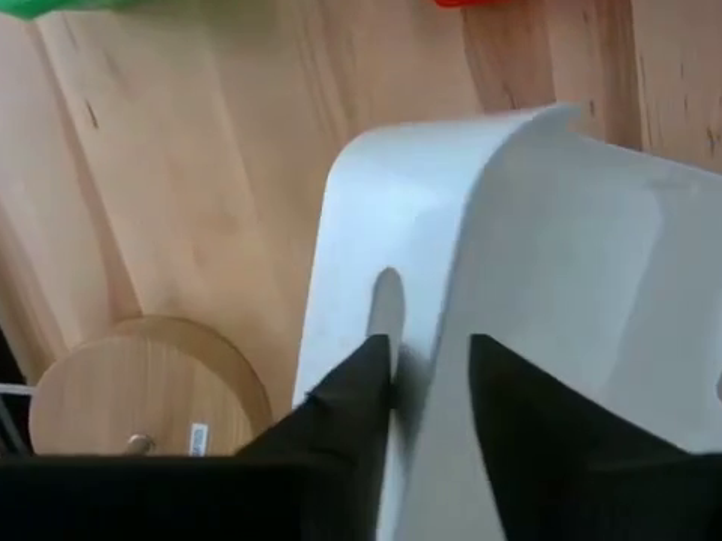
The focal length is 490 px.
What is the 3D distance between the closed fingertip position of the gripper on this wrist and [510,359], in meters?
0.02

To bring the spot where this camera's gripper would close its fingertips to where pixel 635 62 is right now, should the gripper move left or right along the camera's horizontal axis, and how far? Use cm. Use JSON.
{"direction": "right", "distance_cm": 12.8}

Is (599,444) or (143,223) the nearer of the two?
(599,444)

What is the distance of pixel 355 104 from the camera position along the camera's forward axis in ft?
0.87

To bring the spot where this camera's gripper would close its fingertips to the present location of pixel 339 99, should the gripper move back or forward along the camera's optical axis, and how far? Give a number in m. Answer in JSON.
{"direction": "forward", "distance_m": 0.157}

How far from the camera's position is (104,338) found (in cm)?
27.4

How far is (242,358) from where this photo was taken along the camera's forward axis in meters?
0.30

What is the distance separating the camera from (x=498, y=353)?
0.09m

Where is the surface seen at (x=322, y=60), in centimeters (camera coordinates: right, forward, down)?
(-2.0, 26.2, -11.2)

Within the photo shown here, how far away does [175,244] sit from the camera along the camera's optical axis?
291mm

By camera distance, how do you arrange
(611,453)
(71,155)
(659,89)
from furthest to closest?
(71,155) > (659,89) > (611,453)

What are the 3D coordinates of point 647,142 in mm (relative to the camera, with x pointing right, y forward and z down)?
(157, 256, -70)

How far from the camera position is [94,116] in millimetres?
278

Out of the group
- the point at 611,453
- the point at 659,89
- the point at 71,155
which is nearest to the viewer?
the point at 611,453

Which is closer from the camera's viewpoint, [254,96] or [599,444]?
[599,444]

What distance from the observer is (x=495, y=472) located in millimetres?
86

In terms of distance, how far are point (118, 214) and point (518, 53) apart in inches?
9.47

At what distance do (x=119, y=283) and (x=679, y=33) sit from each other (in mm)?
341

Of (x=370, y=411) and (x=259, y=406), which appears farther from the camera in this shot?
(x=259, y=406)

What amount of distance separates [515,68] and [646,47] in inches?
2.71

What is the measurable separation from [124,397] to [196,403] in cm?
4.1

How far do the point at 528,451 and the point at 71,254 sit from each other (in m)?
0.30

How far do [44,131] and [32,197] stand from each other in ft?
0.13

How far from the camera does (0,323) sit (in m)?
0.31

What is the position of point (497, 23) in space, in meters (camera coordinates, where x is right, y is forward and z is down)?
(0.071, 0.249, -0.129)

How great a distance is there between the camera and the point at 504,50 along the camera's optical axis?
0.827ft

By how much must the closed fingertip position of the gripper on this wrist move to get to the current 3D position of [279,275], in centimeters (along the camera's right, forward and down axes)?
(-6.5, 18.2, -1.7)
